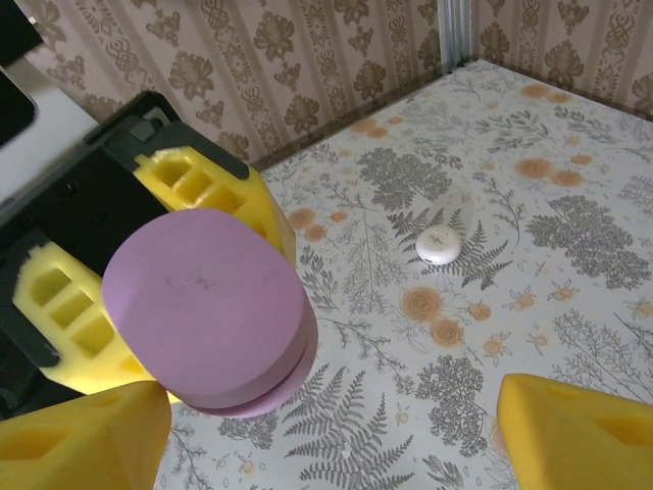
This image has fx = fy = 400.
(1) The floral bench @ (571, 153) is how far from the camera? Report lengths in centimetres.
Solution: Roughly 49.6 centimetres from the viewpoint.
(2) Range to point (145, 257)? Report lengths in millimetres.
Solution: 103 millimetres or so.
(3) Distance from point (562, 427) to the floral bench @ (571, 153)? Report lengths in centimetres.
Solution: 52.2 centimetres
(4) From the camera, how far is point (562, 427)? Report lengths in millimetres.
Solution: Its depth is about 70 millimetres.
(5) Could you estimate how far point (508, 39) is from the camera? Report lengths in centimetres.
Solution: 65.6 centimetres, roughly.
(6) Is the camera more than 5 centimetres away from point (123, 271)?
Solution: Yes.
